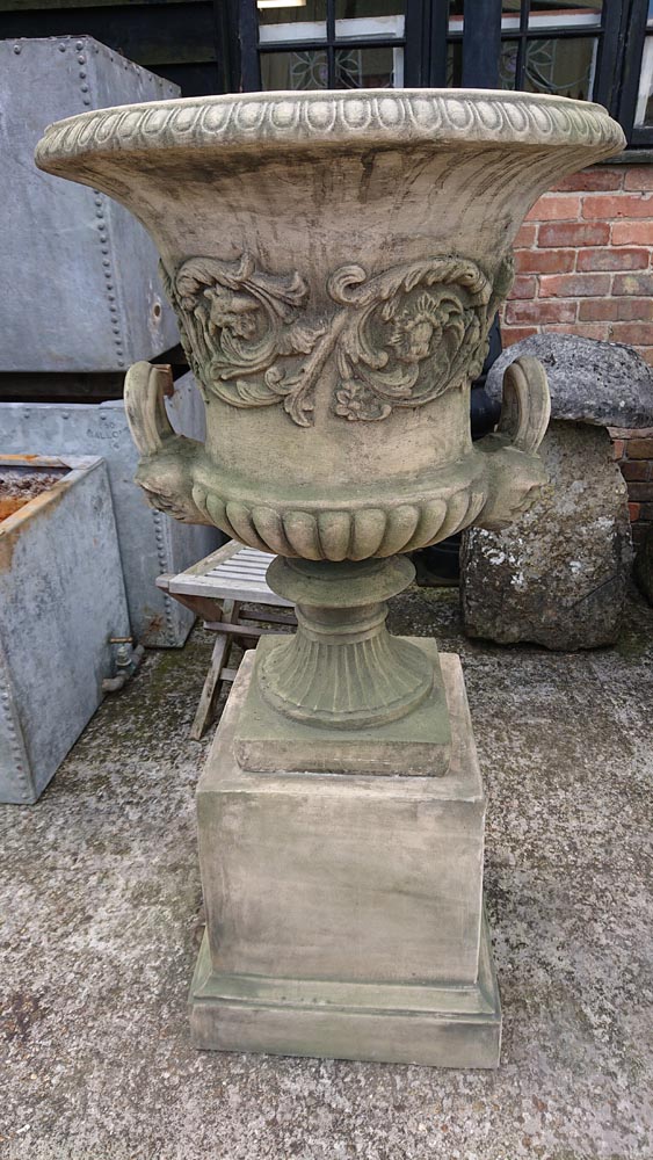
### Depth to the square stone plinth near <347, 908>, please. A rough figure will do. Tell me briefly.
Roughly 1.7 m from the viewpoint.

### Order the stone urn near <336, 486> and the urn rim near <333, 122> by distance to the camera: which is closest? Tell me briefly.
the urn rim

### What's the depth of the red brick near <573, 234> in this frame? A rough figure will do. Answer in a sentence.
The camera is 3.0 m from the red brick near <573, 234>.

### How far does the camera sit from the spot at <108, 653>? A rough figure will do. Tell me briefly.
Roughly 2.7 m from the viewpoint.

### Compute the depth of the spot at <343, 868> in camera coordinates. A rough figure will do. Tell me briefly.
Around 1.6 m.

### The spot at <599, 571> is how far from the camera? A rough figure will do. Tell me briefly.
Estimated at 2.8 m.

